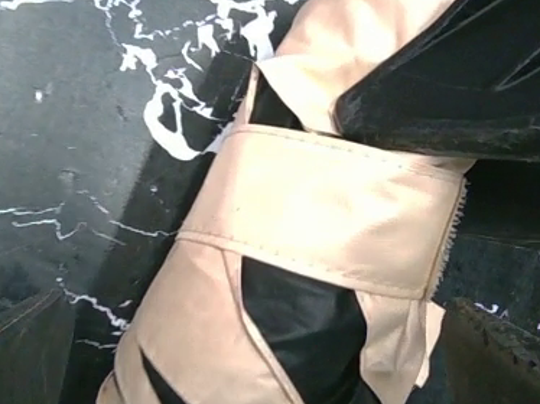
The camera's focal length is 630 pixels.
estimated width of the tan closing strap @ <315, 204>:
3 cm
the tan closing strap @ <315, 204> camera depth:
13 cm
